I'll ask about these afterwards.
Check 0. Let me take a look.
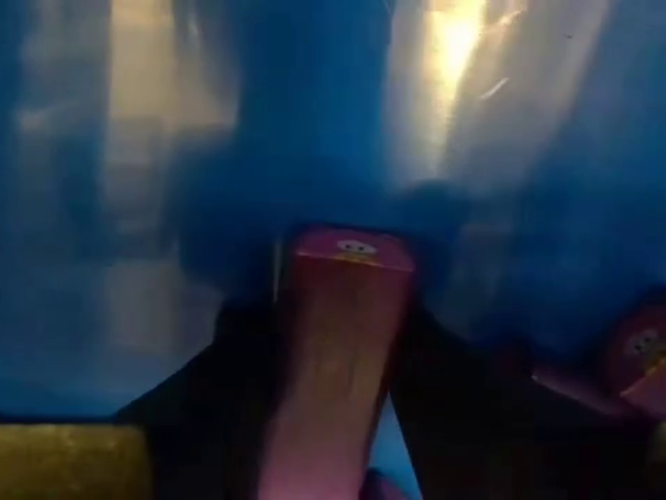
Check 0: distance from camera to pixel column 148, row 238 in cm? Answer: 8.9
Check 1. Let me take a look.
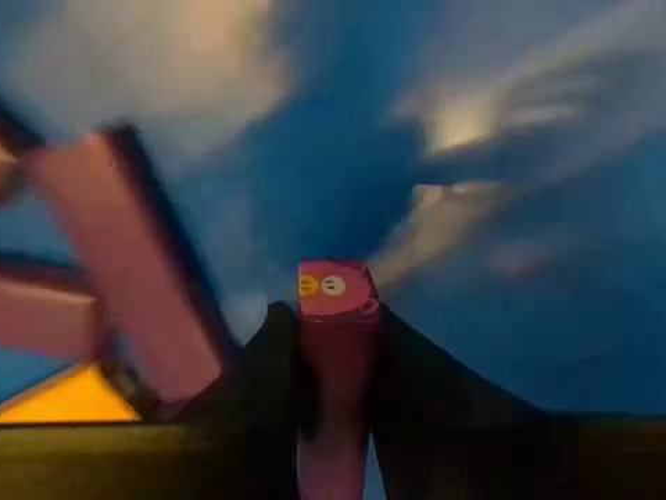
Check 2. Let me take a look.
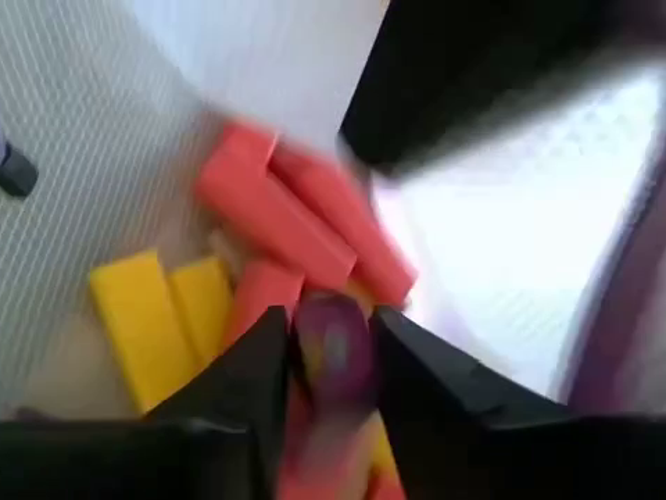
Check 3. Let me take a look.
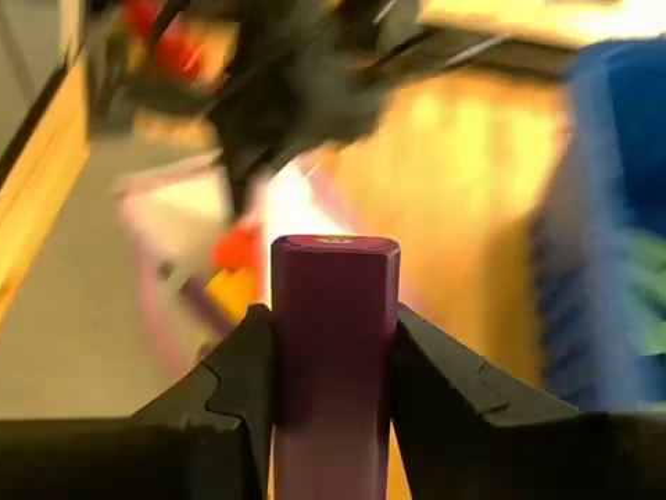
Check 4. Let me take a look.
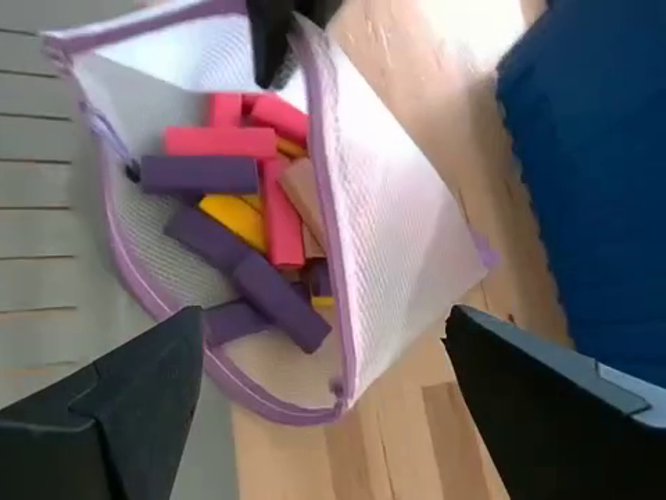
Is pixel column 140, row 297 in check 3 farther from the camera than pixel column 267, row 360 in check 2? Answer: yes
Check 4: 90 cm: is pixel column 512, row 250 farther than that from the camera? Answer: no
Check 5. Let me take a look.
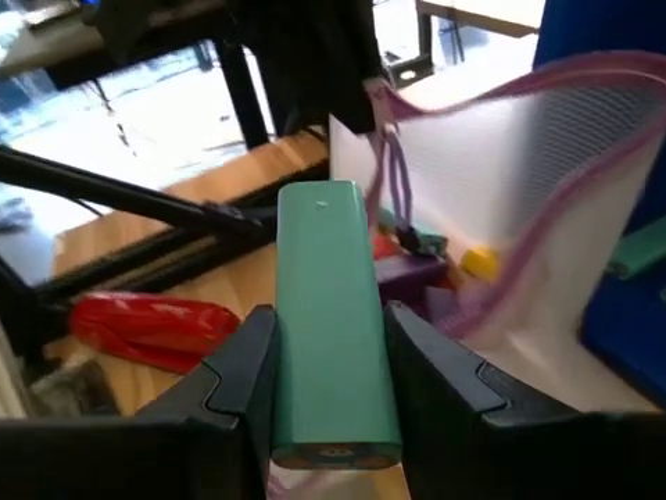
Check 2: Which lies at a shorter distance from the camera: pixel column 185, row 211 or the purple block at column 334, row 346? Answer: purple block at column 334, row 346
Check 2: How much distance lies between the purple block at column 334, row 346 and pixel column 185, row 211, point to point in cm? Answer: 11.2
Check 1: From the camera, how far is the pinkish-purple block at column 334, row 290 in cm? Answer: 8.7
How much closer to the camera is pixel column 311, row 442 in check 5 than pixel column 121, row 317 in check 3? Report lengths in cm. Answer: 33.4
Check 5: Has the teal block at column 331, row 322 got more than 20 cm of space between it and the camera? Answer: no
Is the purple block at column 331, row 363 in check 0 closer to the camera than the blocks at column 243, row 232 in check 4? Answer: yes
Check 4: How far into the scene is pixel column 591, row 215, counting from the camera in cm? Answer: 41.0
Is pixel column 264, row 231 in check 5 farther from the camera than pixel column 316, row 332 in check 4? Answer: yes
